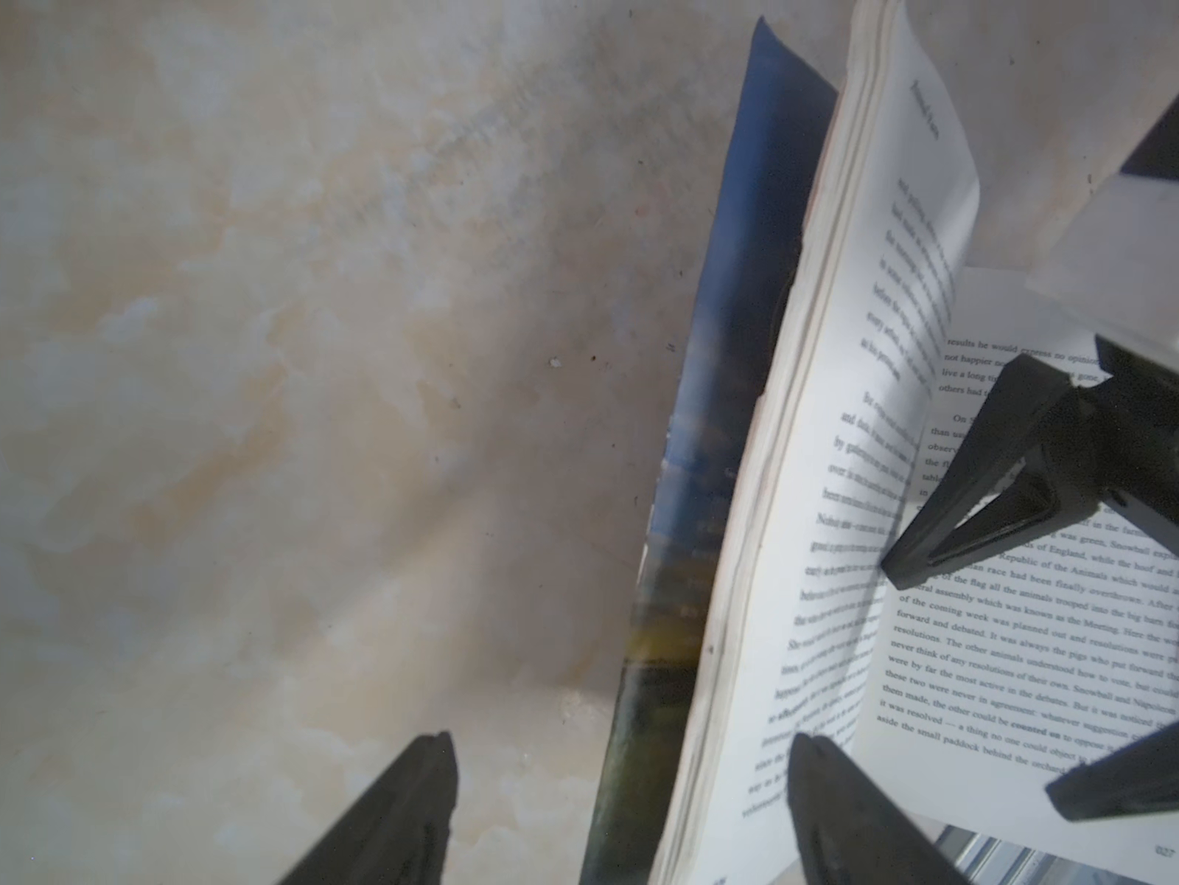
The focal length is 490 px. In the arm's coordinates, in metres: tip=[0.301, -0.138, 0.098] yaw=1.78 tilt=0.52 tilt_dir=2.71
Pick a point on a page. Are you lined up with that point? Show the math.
Page: pixel (1025, 674)
Where the gripper would land: (520, 589)
Error right in the image ≈ 0.195 m
Error up in the image ≈ -0.041 m
Image right, in the arm's axes = (cos(yaw), sin(yaw)) = (cos(1.78), sin(1.78)) = (-0.208, 0.978)
Image up, in the arm's axes = (-sin(yaw), cos(yaw)) = (-0.978, -0.208)
Move = error right × image right + error up × image up = 0.195 × (-0.208, 0.978) + (-0.041) × (-0.978, -0.208) = (0.000, 0.199) m
Target = tip + move = (0.301, -0.138) + (0.000, 0.199) = (0.301, 0.061) m
Length of the move = √(0.000² + 0.199²) = 0.199 m
Lined up (within 0.02 m)? 0.199 ≥ 0.02, so no
